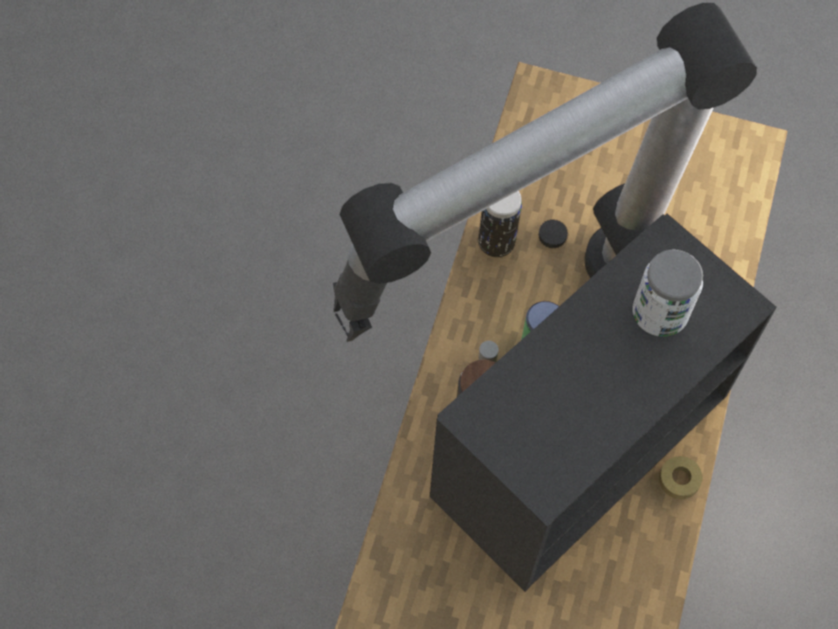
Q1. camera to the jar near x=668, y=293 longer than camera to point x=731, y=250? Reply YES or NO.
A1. NO.

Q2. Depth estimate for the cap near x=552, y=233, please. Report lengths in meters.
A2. Somewhere near 2.55 m.

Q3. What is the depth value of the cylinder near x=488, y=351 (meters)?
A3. Around 2.43 m.

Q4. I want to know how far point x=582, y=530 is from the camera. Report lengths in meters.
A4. Around 2.33 m.

